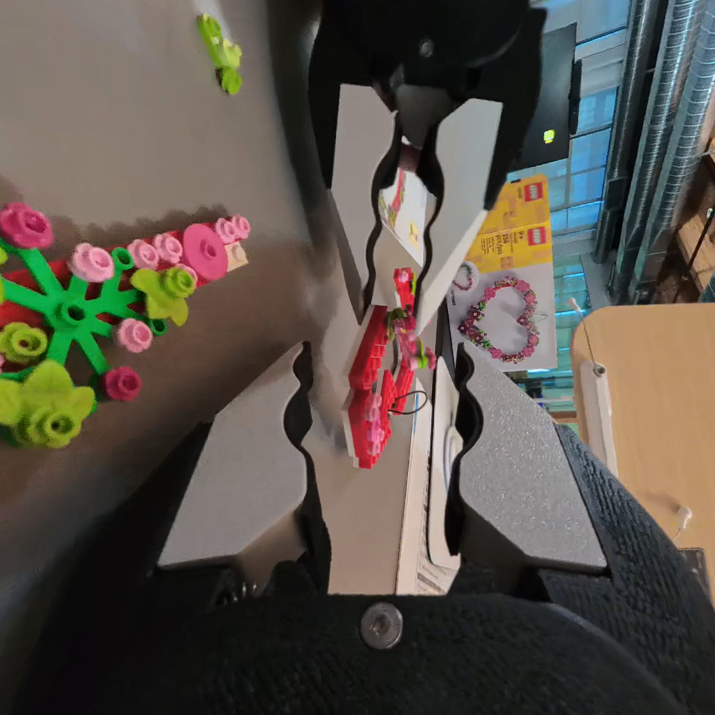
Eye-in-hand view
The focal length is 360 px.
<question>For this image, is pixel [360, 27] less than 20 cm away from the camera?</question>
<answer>Yes.</answer>
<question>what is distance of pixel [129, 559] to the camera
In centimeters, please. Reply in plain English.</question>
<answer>In camera coordinates, pixel [129, 559] has a depth of 6.4 cm.</answer>
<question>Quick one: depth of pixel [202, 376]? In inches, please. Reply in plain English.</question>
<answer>The depth of pixel [202, 376] is 4.6 in.</answer>
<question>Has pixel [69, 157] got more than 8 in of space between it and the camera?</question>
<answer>No.</answer>
